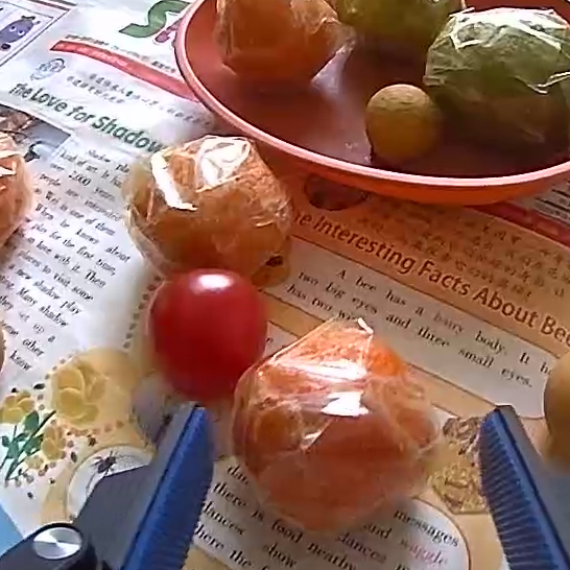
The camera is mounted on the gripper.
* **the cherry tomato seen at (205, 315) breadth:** 3 centimetres
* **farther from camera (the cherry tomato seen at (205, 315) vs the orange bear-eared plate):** The orange bear-eared plate
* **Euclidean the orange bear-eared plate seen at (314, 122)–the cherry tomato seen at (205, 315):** 9 centimetres
